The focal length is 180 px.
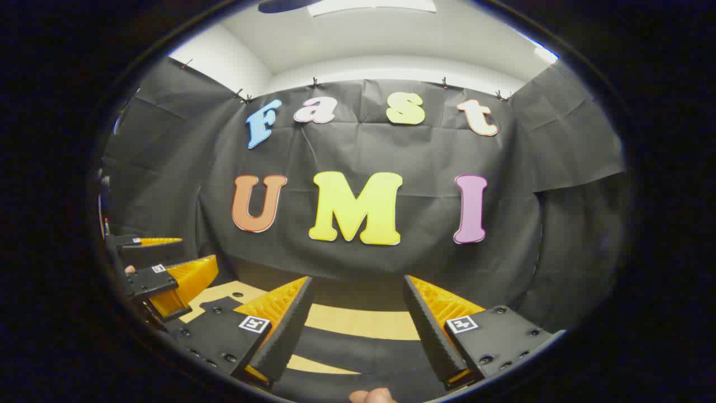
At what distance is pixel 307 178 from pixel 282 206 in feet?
0.59

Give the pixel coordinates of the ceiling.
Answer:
(380, 39)

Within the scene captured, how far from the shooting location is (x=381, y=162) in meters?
0.75

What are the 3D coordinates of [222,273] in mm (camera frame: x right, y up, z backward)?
(-744, -417, -703)

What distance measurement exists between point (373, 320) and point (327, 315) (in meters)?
0.20

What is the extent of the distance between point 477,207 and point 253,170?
3.596 ft

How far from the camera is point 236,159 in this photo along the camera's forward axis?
0.83 metres

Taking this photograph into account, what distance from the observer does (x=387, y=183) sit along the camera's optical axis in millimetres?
722

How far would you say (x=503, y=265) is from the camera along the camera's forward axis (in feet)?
2.00

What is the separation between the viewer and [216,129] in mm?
821

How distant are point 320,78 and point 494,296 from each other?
6.516ft

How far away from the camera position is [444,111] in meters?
0.78

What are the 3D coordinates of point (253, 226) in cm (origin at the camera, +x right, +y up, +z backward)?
(-49.0, -10.8, -72.5)

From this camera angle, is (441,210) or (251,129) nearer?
(441,210)

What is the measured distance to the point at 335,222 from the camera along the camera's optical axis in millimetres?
717

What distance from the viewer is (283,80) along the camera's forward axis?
3.706ft
